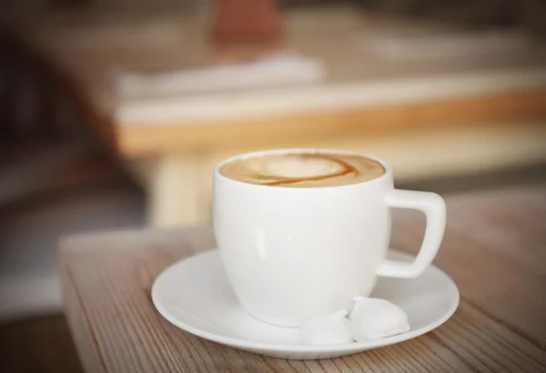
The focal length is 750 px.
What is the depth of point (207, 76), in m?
1.271
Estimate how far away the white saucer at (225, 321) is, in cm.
47.1
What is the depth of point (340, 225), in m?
0.454
